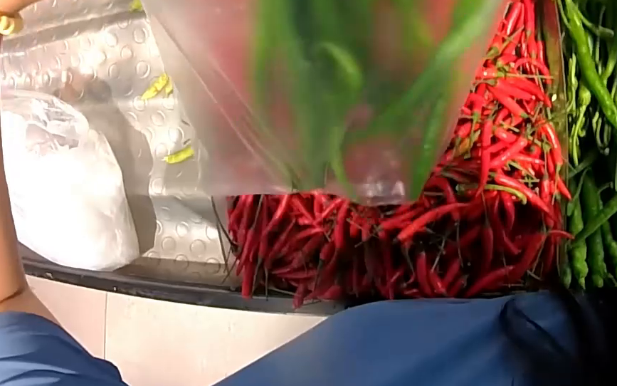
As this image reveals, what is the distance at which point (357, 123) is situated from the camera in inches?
14.34

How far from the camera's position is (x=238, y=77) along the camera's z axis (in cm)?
31.4

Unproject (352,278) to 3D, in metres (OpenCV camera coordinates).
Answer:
(0.046, 0.089, 0.451)

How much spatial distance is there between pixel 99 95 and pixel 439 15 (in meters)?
0.45

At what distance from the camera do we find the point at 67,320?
5.273ft

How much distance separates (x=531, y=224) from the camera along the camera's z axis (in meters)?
0.42

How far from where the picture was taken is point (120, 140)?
1.789ft

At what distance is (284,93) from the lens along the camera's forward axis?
0.34 metres

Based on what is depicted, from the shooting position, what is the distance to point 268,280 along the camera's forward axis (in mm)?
480

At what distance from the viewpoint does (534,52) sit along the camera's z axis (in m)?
0.39

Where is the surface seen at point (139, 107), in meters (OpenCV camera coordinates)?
(-0.220, -0.107, 0.530)

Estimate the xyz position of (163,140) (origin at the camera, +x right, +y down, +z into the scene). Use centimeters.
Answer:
(-18.8, -6.6, 54.2)

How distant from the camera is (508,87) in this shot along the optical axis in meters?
0.39
